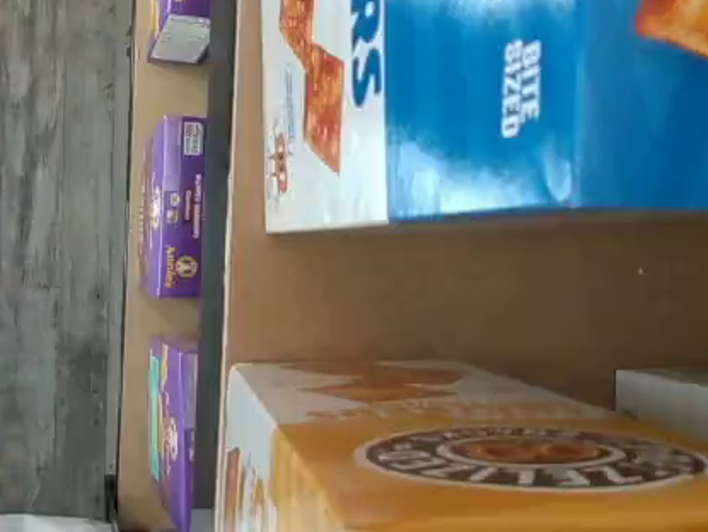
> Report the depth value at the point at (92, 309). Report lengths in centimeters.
About 102.4 cm
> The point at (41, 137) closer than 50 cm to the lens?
Nope
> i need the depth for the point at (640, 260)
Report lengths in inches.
About 14.6 in
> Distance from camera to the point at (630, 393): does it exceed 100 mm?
Yep
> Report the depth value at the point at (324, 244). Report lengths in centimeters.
About 33.6 cm
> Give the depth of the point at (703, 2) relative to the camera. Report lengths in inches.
About 5.0 in
